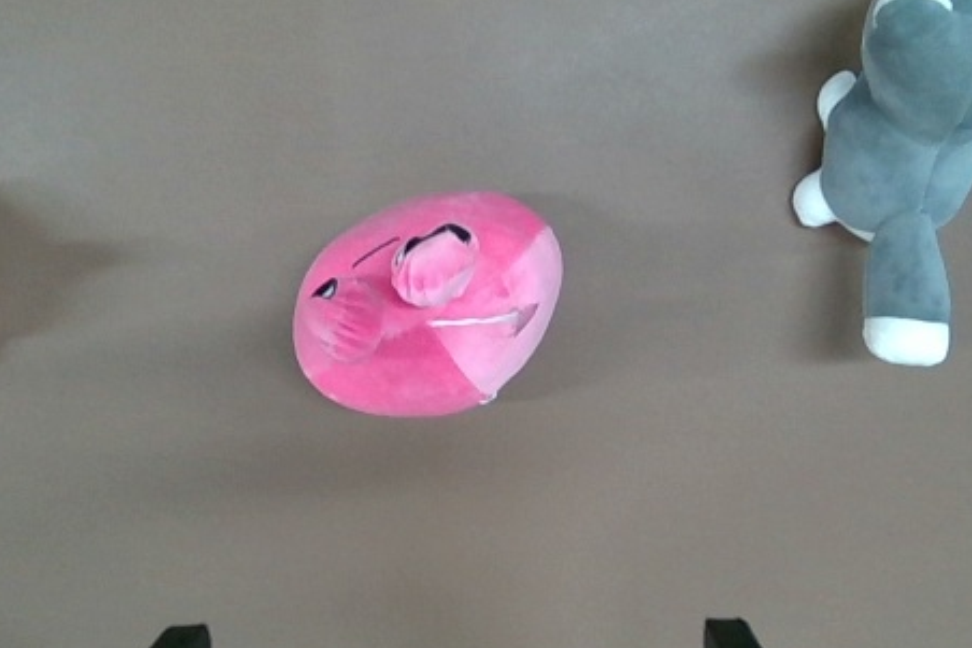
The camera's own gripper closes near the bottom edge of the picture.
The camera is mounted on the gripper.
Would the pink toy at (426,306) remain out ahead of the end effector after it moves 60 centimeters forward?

No.

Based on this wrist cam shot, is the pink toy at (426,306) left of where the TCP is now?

Yes.

